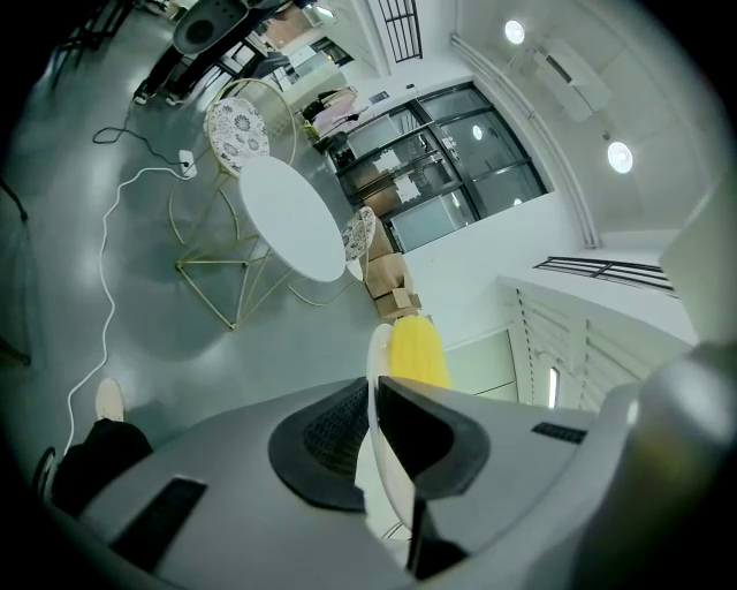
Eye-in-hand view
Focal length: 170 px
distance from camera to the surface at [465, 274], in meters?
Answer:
I'd say 3.27m.
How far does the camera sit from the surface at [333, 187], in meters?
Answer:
The camera is 3.22m from the surface at [333, 187].
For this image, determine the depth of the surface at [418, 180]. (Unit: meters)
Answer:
It's roughly 3.34m from the lens.
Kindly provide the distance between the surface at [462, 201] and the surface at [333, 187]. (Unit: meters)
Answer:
~2.75m
